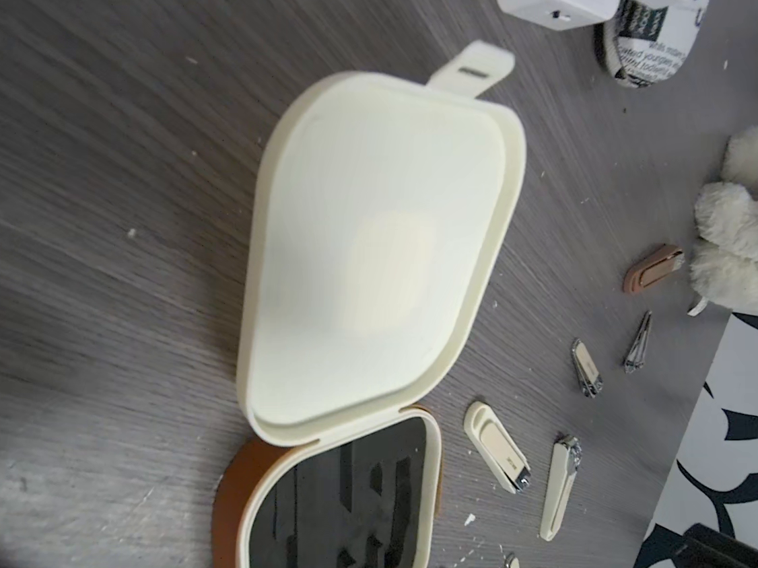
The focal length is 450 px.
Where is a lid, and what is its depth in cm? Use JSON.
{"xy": [394, 162], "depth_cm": 12.6}
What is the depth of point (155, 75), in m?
0.117
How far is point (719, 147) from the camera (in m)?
0.426
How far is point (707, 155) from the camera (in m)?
0.408
